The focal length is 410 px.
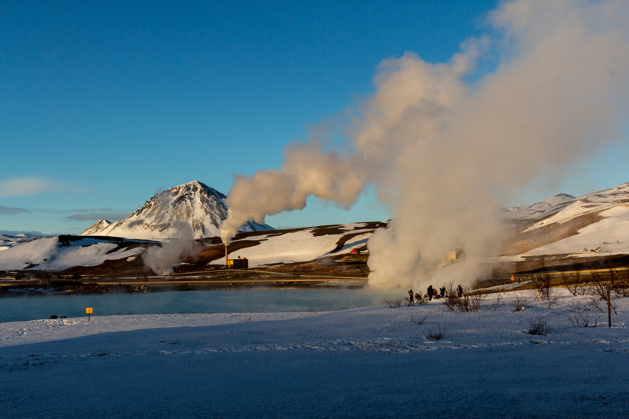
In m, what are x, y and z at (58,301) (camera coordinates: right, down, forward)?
(-37.25, 13.36, 59.81)

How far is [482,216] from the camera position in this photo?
6969cm

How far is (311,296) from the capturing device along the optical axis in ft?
195

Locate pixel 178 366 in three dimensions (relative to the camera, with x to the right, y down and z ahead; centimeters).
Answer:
(-394, 456, 1191)

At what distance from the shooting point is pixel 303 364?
1177cm

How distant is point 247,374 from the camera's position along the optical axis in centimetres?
1066

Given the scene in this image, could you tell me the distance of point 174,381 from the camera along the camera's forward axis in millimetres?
10117

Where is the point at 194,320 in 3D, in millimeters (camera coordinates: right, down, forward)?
(-8335, 7716, 28516)

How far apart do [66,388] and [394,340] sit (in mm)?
10425

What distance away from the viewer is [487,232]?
249 feet

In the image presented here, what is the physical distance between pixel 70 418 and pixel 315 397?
4.59 meters

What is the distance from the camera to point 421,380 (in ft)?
31.4

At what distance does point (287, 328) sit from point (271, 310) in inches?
916

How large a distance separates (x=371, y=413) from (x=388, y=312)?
745 inches

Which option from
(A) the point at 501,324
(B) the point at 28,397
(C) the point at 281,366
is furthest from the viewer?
(A) the point at 501,324

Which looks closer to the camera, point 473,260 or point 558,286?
point 558,286

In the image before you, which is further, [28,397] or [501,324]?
[501,324]

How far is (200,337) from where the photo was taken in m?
17.7

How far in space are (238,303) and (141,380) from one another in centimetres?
4071

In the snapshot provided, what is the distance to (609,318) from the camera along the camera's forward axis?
16.3 m

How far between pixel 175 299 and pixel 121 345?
151ft

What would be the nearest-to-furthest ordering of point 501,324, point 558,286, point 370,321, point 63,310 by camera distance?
point 501,324, point 370,321, point 558,286, point 63,310

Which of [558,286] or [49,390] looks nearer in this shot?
[49,390]
